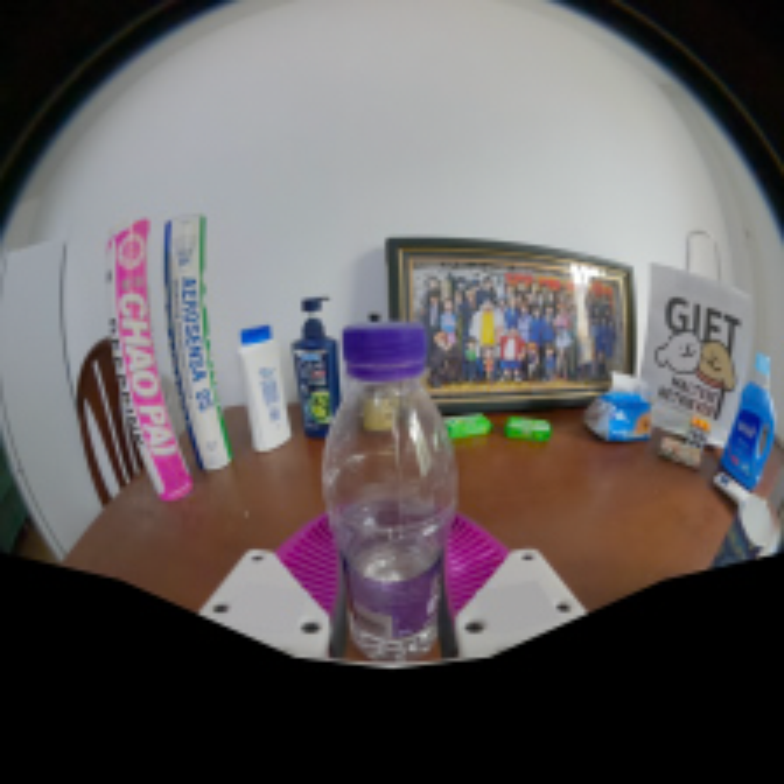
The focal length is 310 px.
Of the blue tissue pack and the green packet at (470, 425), the blue tissue pack is taller.
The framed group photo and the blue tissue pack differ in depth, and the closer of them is the blue tissue pack.
